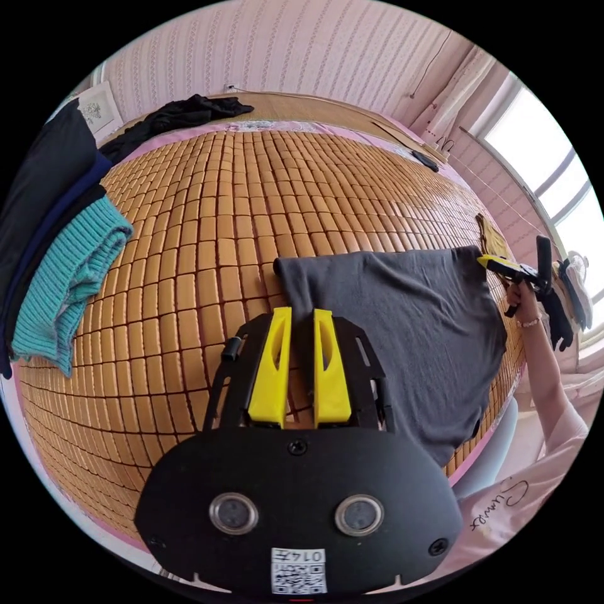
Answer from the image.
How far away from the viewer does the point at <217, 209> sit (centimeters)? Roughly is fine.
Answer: Roughly 20 cm from the viewpoint.
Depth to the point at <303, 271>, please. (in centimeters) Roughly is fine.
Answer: I'd estimate 19 cm.
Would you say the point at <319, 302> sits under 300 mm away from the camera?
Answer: yes
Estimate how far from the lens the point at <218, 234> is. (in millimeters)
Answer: The camera is 186 mm from the point at <218, 234>.
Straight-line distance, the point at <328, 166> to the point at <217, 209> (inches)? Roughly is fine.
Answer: roughly 10 in
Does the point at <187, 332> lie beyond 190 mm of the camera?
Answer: no
